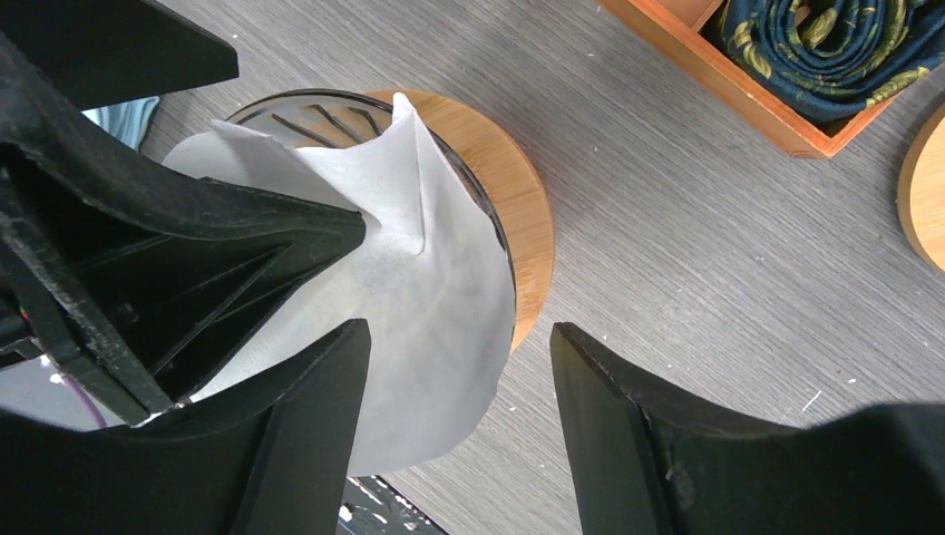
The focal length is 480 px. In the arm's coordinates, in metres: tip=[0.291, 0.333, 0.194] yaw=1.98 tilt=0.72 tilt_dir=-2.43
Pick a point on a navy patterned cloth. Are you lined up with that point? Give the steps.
Navy patterned cloth: pixel (825, 51)
Going straight down, the gripper lands at: (529, 250)
Gap right in the image ≈ 0.142 m
Gap up in the image ≈ 0.105 m
Image right, in the arm's axes = (cos(yaw), sin(yaw)) = (cos(1.98), sin(1.98)) = (-0.398, 0.917)
Image up, in the arm's axes = (-sin(yaw), cos(yaw)) = (-0.917, -0.398)
Move = gap right · image right + gap up · image up = 0.142 · (-0.398, 0.917) + 0.105 · (-0.917, -0.398) = (-0.153, 0.088) m
New position = tip + move = (0.291, 0.333) + (-0.153, 0.088) = (0.138, 0.421) m
Distance to move = √((-0.153)² + 0.088²) = 0.177 m
Lined up (within 0.02 m)? 0.177 ≥ 0.02, so no
